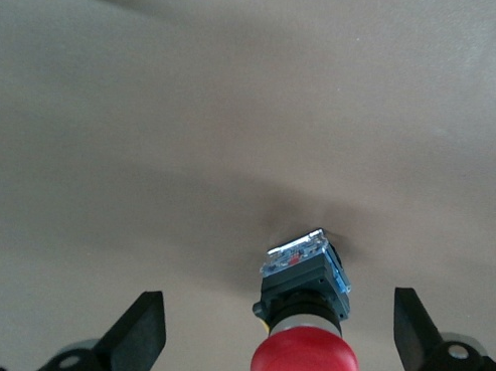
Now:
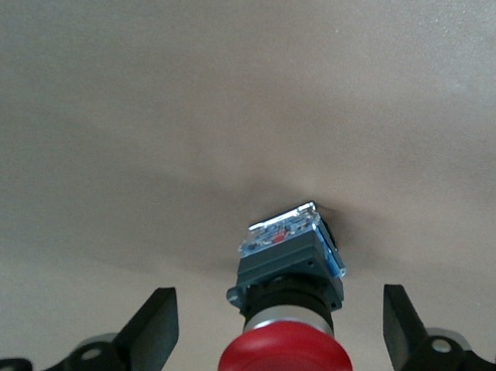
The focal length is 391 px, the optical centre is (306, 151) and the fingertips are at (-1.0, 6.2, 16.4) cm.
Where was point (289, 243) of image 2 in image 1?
[303, 265]
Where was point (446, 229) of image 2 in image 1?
[436, 250]
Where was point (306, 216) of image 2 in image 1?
[316, 241]
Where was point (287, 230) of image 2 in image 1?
[300, 254]
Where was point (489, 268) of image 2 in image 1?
[476, 284]
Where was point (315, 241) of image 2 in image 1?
[324, 262]
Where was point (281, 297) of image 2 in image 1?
[299, 308]
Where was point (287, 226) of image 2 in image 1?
[300, 250]
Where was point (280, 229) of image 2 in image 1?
[294, 253]
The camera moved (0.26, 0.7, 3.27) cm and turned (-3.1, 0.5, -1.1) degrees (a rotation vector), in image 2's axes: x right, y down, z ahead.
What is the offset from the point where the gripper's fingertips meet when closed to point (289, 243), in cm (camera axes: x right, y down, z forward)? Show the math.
In image 1: (303, 265)
Lens distortion: small
Without the rotation = (303, 265) rotated by (3.1, -0.5, 1.1) degrees = (298, 242)
Disparity in x = 298 − 289 = 9 px, too small to triangulate
Depth ≈ 15.2 cm
Right of the camera = (x − centre x) × depth ÷ focal length = (289 − 306) × 15.2 ÷ 391 = -0.7 cm
Down from the camera = (y − centre y) × depth ÷ focal length = (243 − 151) × 15.2 ÷ 391 = 3.6 cm
Offset = (right, down, depth) − fingertips = (-0.7, 3.6, 15.2) − (-1.0, 6.2, 16.4) = (0.3, -2.6, -1.2) cm
Would the fingertips close on that exact spot? no
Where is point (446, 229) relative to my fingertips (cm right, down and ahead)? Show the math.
In image 1: (436, 250)
Lens distortion: small
Without the rotation = (436, 250) rotated by (3.1, -0.5, 1.1) degrees = (429, 230)
Disparity in x = 429 − 446 = -17 px
Pixels from centre = 429 − 306 = 123 px
Depth = (focal length × move right − pixels from centre × move ahead) ÷ disparity = (391 × 0.26 − 123 × 3.27) ÷ (-17) = (101.66 − 402.21) ÷ (-17) = -300.55 ÷ (-17) = 17.7 cm
Right of the camera = (x − centre x) × depth ÷ focal length = (446 − 306) × 17.7 ÷ 391 = 6.3 cm
Down from the camera = (y − centre y) × depth ÷ focal length = (229 − 151) × 17.7 ÷ 391 = 3.5 cm
Offset = (right, down, depth) − fingertips = (6.3, 3.5, 17.7) − (-1.0, 6.2, 16.4) = (7.3, -2.7, 1.3) cm
Would the fingertips close on that exact spot? no
